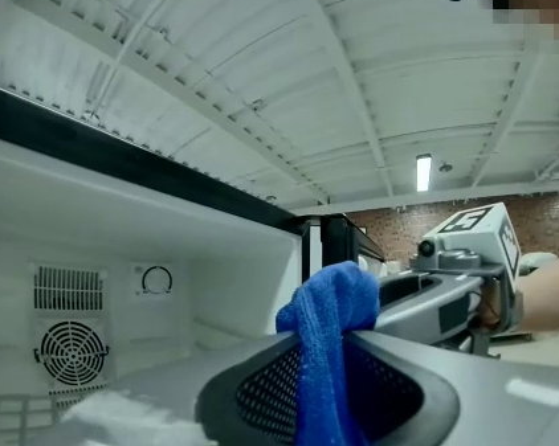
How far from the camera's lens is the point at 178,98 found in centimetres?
184.0

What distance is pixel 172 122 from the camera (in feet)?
7.94

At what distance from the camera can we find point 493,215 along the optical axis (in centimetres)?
12.3

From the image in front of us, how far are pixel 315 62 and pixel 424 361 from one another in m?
2.10

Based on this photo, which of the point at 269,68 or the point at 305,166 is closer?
the point at 269,68

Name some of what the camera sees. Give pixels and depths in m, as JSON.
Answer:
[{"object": "cloth", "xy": [327, 393], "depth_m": 0.076}]

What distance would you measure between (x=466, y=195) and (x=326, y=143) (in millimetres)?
2770

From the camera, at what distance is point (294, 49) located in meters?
1.41

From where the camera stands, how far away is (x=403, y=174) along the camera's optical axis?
3.04m

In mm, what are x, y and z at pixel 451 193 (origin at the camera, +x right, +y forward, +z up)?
(3098, 2828, 574)

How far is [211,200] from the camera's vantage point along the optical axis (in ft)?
0.44

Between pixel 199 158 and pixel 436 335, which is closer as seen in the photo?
pixel 436 335

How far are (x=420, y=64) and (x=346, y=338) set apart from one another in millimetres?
2238

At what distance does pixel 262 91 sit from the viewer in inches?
75.67

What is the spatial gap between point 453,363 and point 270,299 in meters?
0.19

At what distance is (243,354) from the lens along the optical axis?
7.7 cm

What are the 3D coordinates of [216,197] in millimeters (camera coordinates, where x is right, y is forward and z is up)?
(-44, 138, 17)

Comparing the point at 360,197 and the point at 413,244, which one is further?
the point at 360,197
